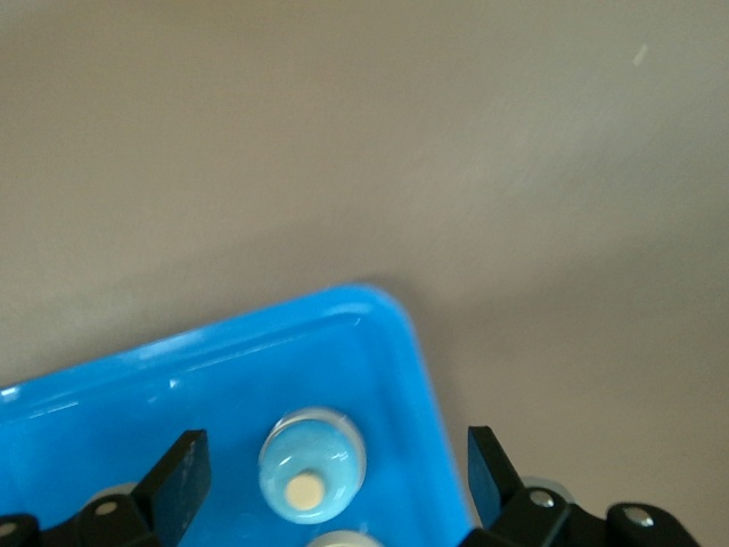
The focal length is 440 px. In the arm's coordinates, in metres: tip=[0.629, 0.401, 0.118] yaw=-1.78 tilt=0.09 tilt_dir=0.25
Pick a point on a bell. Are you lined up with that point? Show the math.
Bell: at (311, 463)
Spot straight below the gripper: (355, 362)
Error right in the image ≈ -0.024 m
Error up in the image ≈ -0.048 m
Image right, in the arm's axes = (cos(yaw), sin(yaw)) = (cos(-1.78), sin(-1.78)) = (-0.208, -0.978)
Image up, in the arm's axes = (-sin(yaw), cos(yaw)) = (0.978, -0.208)
Move = error right × image right + error up × image up = -0.024 × (-0.208, -0.978) + (-0.048) × (0.978, -0.208) = (-0.042, 0.033) m
New position = tip + move = (0.629, 0.401) + (-0.042, 0.033) = (0.587, 0.434) m
Length of the move = √((-0.042)² + 0.033²) = 0.053 m
Lined up (within 0.02 m)? 0.053 ≥ 0.02, so no
